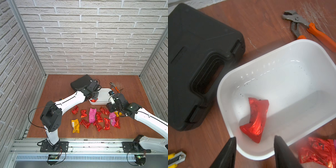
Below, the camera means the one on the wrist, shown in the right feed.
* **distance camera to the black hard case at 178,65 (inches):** 7.9
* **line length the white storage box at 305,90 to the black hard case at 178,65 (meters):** 0.306
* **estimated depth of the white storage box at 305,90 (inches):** 9.9
